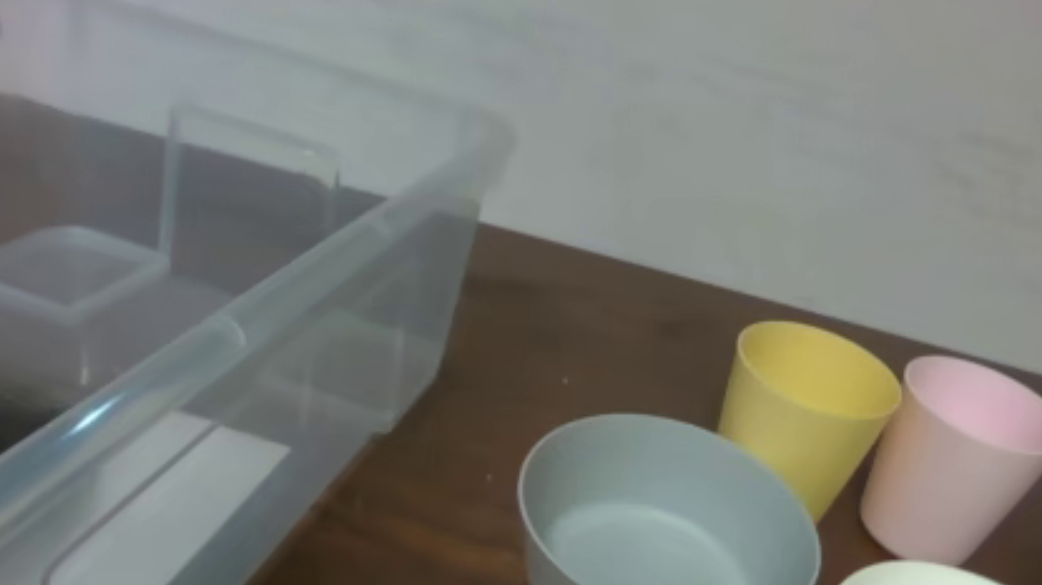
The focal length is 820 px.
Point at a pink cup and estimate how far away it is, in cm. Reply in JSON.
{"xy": [972, 440], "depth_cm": 34.1}
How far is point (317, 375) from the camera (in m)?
0.278
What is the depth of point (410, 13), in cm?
54.7
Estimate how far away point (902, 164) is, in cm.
55.6
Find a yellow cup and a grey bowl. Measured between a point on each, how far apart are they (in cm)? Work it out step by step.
Yellow cup: pixel (782, 407), depth ≈ 33.9 cm
Grey bowl: pixel (671, 543), depth ≈ 36.2 cm
Difference in the image plane ≈ 7.5 cm
Depth difference = 36.2 − 33.9 = 2.3 cm
Straight-line distance = √(difference in the image plane² + depth difference²) = √(7.5² + 2.3²) = 7.8 cm
